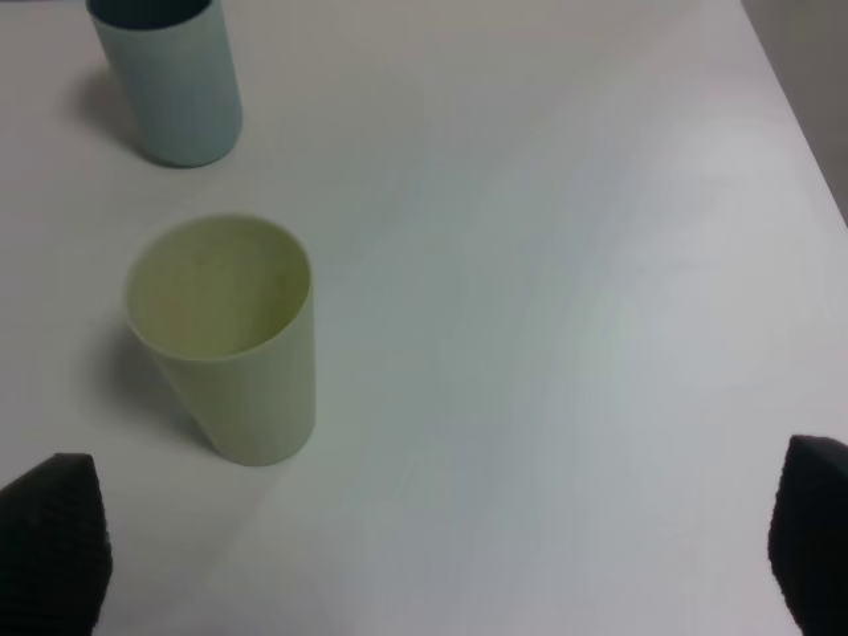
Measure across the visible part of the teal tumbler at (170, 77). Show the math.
True size ≈ 6.3 cm
Edges: (122, 88), (232, 64)
Size in pixels = sqrt((232 - 122)^2 + (88 - 64)^2) = 113 px
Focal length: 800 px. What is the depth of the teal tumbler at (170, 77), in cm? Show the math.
Depth = focal length * true size / size in pixels = 800 * 6.3 / 113 = 44.6 cm
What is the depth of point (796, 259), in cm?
50.0
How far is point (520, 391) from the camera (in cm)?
43.3
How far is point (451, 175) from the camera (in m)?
0.525
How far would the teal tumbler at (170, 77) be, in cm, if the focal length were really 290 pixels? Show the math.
Depth = focal length * true size / size in pixels = 290 * 6.3 / 113 = 16.2 cm
